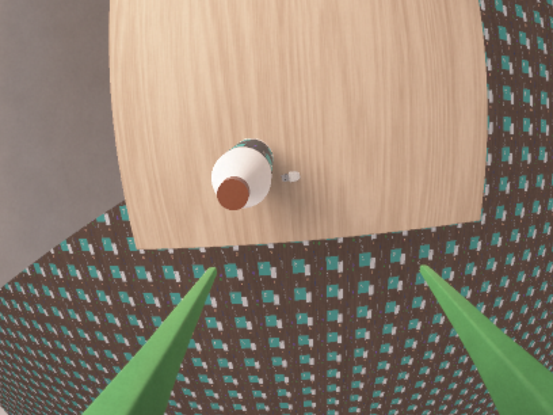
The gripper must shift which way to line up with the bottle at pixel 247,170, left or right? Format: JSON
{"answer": "left"}
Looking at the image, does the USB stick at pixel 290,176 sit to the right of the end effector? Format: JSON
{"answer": false}
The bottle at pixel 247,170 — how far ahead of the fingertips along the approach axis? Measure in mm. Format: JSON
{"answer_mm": 178}
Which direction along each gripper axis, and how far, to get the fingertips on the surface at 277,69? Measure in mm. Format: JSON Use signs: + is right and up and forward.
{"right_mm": -41, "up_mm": 142, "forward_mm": 359}
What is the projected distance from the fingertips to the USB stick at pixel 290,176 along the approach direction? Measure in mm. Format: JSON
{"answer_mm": 351}
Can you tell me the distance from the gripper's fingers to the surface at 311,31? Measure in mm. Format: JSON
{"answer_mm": 417}
